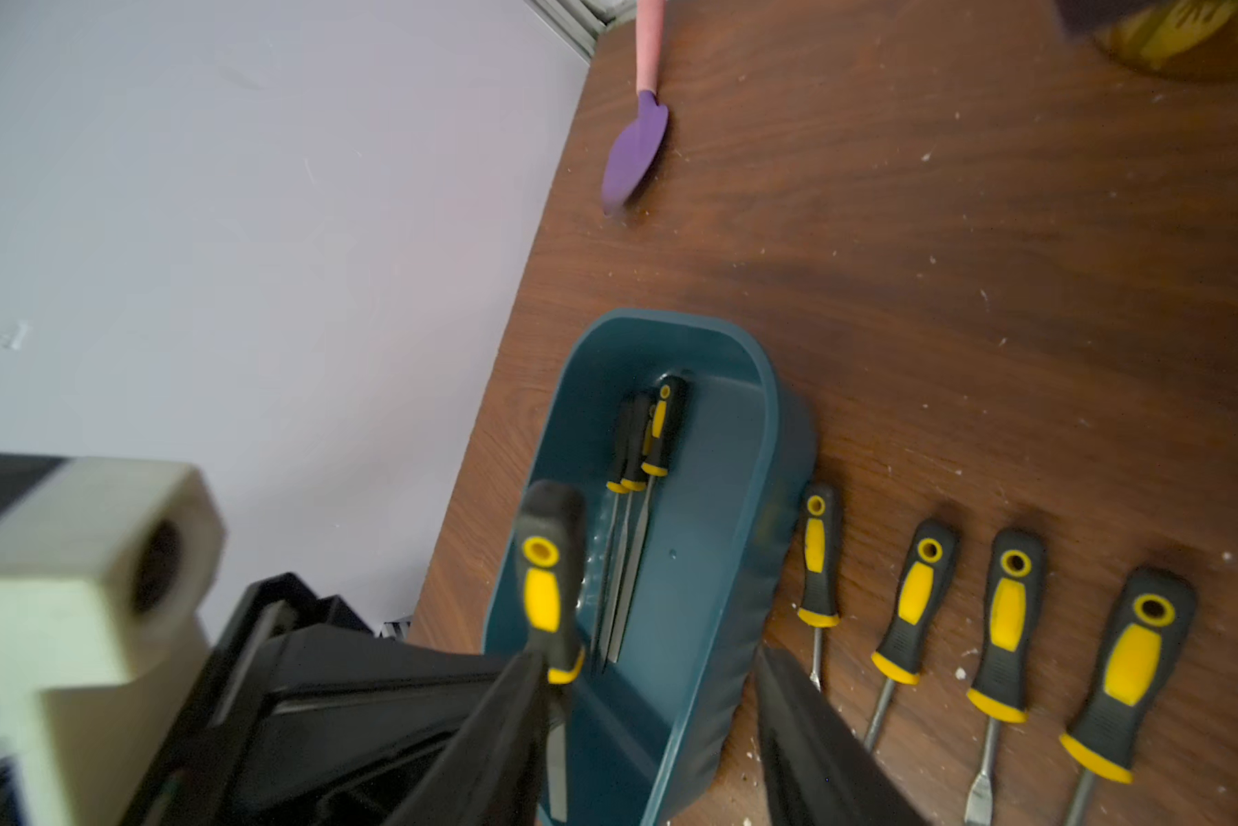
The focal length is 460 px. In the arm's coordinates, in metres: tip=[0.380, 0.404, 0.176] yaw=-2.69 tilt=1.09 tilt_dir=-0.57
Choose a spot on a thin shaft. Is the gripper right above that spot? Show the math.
Thin shaft: pixel (888, 686)
Where the gripper would land: (890, 656)
Gap right in the image ≈ -0.006 m
Gap up in the image ≈ -0.012 m
Image right, in the arm's axes = (cos(yaw), sin(yaw)) = (cos(-2.69), sin(-2.69)) = (-0.900, -0.436)
Image up, in the arm's axes = (-sin(yaw), cos(yaw)) = (0.436, -0.900)
Move = gap right × image right + gap up × image up = -0.006 × (-0.900, -0.436) + (-0.012) × (0.436, -0.900) = (0.000, 0.013) m
Goal = tip + move = (0.380, 0.404) + (0.000, 0.013) = (0.380, 0.417) m
Distance to move = √(0.000² + 0.013²) = 0.013 m
Lined up (within 0.02 m)? 0.013 < 0.02, so yes
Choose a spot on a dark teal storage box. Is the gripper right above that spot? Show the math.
Dark teal storage box: pixel (649, 724)
Where the gripper would land: (890, 656)
Gap right in the image ≈ -0.142 m
Gap up in the image ≈ -0.040 m
Image right, in the arm's axes = (cos(yaw), sin(yaw)) = (cos(-2.69), sin(-2.69)) = (-0.900, -0.436)
Image up, in the arm's axes = (-sin(yaw), cos(yaw)) = (0.436, -0.900)
Move = gap right × image right + gap up × image up = -0.142 × (-0.900, -0.436) + (-0.040) × (0.436, -0.900) = (0.110, 0.098) m
Goal = tip + move = (0.380, 0.404) + (0.110, 0.098) = (0.490, 0.502) m
Distance to move = √(0.110² + 0.098²) = 0.147 m
Lined up (within 0.02 m)? 0.147 ≥ 0.02, so no
